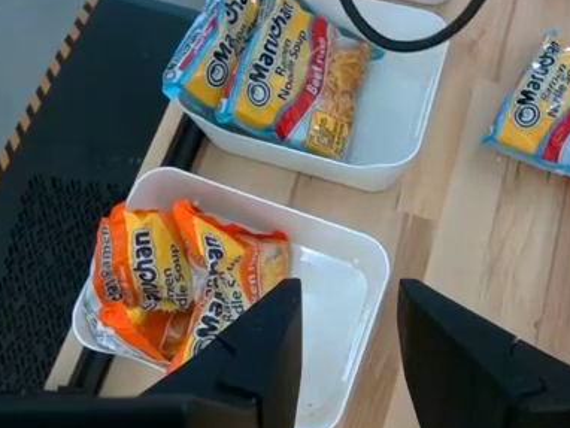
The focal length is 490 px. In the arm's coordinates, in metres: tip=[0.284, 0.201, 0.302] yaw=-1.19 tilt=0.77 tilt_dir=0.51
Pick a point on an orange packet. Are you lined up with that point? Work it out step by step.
Orange packet: at (142, 282)
Where the gripper would land, going straight down: (366, 394)
Offset right in the image ~ -0.151 m
Offset up in the image ~ 0.069 m
Image right, in the arm's axes = (cos(yaw), sin(yaw)) = (cos(-1.19), sin(-1.19)) = (0.372, -0.928)
Image up, in the arm's axes = (-sin(yaw), cos(yaw)) = (0.928, 0.372)
Move = offset right * image right + offset up * image up = -0.151 * (0.372, -0.928) + 0.069 * (0.928, 0.372) = (0.008, 0.166) m
Target = tip + move = (0.284, 0.201) + (0.008, 0.166) = (0.292, 0.367) m
Distance to move = sqrt(0.008**2 + 0.166**2) = 0.166 m
Lined up (within 0.02 m)? 0.166 >= 0.02, so no
